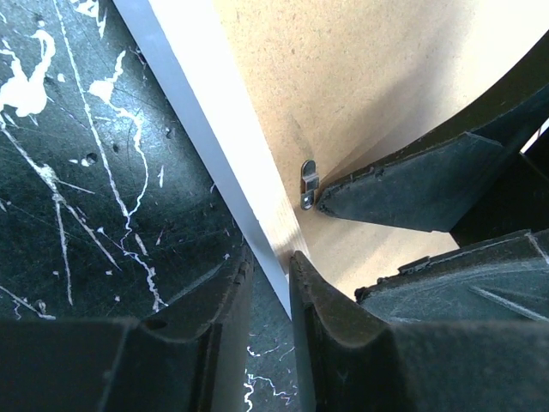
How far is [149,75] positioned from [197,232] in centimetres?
5.8

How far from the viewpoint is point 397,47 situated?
0.520 feet

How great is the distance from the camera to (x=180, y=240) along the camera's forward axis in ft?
0.441

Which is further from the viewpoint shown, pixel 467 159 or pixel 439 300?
pixel 467 159

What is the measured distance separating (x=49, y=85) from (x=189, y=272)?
7.9 centimetres

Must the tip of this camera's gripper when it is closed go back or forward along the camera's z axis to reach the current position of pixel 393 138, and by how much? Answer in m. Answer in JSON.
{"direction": "forward", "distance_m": 0.033}

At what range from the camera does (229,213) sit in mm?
146

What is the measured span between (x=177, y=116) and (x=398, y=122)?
111 mm

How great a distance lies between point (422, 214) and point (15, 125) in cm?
15.8

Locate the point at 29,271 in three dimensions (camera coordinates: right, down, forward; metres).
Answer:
(-0.069, 0.018, 0.103)

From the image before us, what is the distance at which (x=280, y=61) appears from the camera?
12.2 centimetres

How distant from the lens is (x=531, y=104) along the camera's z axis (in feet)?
0.461

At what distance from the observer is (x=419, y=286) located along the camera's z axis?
112mm

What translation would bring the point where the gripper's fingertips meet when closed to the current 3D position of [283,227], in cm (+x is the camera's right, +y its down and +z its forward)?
(0.6, -1.1, -0.9)

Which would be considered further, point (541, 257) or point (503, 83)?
point (503, 83)

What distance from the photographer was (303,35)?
0.124 meters

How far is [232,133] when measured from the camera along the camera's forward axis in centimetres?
11.1

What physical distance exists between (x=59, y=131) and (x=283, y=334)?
154mm

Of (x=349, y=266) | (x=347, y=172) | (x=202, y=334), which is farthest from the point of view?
(x=349, y=266)

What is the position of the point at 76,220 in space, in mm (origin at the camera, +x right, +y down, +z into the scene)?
(-57, 4, 107)

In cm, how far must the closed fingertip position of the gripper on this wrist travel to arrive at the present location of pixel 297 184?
3.0

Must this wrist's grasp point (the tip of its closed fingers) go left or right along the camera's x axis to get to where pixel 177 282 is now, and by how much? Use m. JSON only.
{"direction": "left", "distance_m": 0.034}

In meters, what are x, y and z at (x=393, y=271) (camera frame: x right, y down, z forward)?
(0.080, 0.044, 0.250)

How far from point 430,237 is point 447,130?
0.136 meters

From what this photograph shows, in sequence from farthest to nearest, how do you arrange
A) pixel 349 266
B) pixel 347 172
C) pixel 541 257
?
pixel 349 266
pixel 347 172
pixel 541 257

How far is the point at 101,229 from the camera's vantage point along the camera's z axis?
4.44 inches

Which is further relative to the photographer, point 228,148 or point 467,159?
point 467,159
